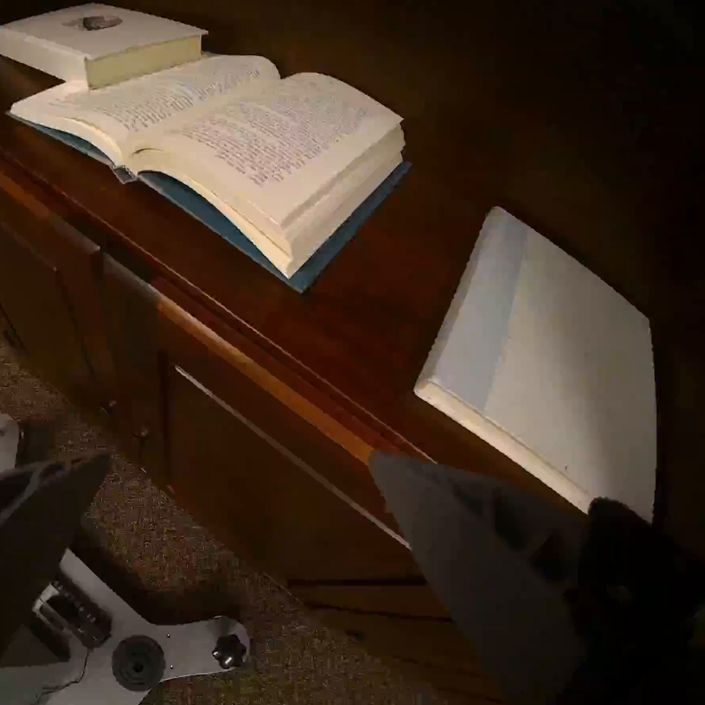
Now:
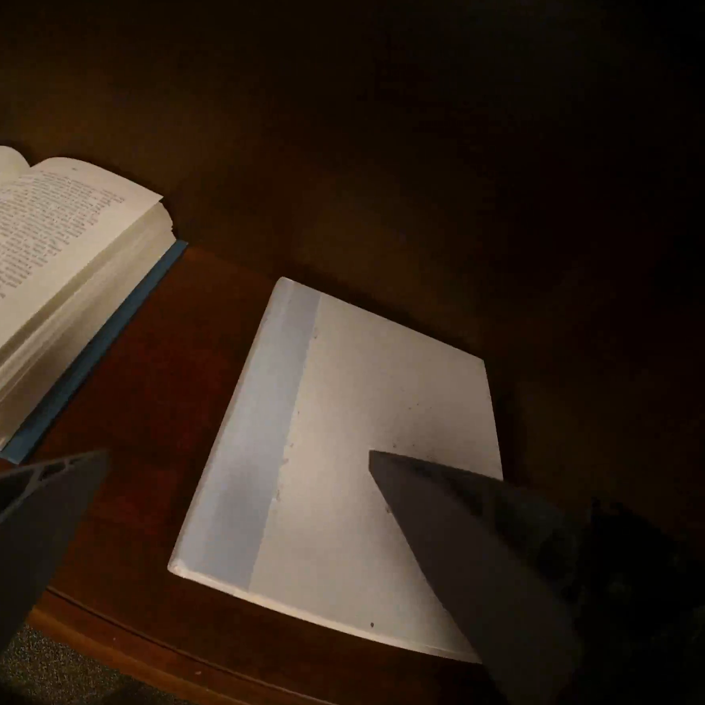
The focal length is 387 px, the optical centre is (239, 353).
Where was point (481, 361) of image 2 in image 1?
[646, 319]
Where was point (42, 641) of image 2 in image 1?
[151, 519]
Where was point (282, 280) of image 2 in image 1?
[497, 209]
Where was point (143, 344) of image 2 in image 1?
[384, 233]
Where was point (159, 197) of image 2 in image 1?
[401, 119]
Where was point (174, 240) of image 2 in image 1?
[401, 160]
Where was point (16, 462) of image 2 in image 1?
[300, 291]
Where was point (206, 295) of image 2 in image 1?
[430, 208]
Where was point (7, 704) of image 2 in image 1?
[103, 571]
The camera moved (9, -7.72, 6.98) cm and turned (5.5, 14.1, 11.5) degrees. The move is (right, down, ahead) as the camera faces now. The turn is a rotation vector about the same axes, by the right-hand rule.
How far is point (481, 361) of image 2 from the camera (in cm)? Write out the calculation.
Match in image 1: (646, 319)
Lens distortion: too large to triangulate
Estimated depth: about 32.6 cm
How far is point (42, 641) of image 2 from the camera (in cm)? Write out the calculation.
Match in image 1: (151, 519)
Lens distortion: too large to triangulate
Estimated depth: about 69.5 cm
